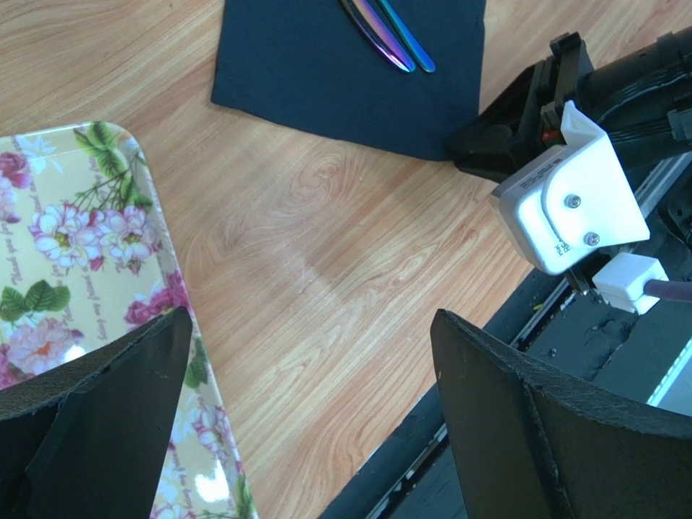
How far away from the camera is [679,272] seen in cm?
42.9

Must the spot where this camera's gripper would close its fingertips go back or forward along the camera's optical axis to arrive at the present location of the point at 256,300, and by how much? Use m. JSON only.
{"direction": "forward", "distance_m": 0.152}

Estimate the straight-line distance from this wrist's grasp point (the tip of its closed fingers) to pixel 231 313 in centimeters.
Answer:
15.9

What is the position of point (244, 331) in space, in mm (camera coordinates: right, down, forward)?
(-66, 46, 297)

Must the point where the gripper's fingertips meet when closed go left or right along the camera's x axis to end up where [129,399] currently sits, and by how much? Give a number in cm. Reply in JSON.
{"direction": "left", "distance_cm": 3.5}

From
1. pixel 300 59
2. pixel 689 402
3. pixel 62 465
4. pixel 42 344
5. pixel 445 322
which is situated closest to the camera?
pixel 62 465

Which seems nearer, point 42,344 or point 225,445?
point 42,344

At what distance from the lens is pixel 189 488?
0.275 m

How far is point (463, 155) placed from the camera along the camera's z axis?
0.341m

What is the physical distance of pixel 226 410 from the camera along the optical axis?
0.290 m

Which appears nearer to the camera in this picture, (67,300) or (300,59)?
(67,300)

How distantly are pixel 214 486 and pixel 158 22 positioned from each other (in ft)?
0.961

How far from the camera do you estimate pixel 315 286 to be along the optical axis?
1.037 feet

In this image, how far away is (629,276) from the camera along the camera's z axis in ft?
0.659

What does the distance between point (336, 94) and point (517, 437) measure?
28.4 centimetres

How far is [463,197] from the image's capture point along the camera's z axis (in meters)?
0.363

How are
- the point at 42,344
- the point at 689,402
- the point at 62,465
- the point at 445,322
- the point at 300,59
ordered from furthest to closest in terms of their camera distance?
the point at 689,402, the point at 300,59, the point at 42,344, the point at 445,322, the point at 62,465

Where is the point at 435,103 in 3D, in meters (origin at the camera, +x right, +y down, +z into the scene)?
(0.066, -0.117, 0.358)

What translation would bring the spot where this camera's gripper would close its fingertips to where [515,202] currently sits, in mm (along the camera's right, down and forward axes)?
(79, -43, 45)

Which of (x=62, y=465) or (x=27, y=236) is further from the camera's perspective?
(x=27, y=236)

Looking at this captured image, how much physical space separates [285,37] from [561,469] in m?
0.315

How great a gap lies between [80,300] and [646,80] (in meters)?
0.316

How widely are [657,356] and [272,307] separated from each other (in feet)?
1.100

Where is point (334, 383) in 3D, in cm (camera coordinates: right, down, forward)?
(-0.8, 8.4, 31.7)

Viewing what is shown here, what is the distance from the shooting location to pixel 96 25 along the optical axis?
10.85 inches

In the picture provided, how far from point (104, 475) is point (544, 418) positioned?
3.19 inches

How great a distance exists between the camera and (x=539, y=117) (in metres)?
0.247
